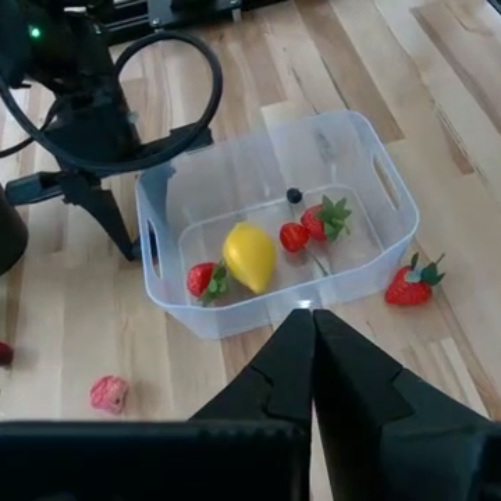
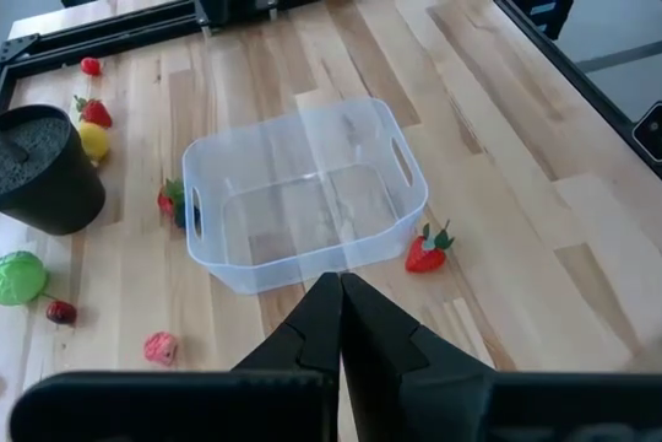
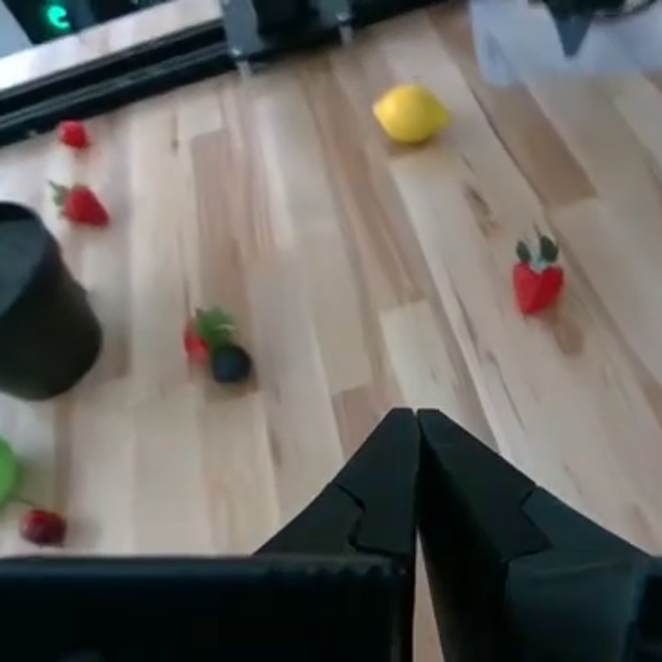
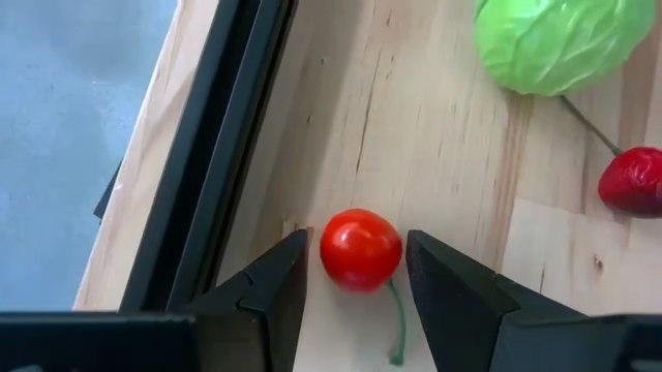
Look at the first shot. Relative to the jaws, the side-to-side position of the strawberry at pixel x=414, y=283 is 9.4 cm right.
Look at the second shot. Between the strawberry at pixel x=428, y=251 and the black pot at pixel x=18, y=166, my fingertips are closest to the strawberry.
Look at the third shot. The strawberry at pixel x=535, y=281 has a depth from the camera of 36.0 cm.
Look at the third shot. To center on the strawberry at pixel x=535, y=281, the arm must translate right.
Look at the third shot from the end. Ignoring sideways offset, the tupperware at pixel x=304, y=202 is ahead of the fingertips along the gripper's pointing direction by 29.8 cm.
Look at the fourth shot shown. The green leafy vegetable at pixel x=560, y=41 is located 8.1 cm from the end effector's fingertips.
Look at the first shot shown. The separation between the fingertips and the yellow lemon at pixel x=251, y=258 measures 25.1 cm.
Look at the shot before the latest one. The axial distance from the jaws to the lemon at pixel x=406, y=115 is 38.8 cm.
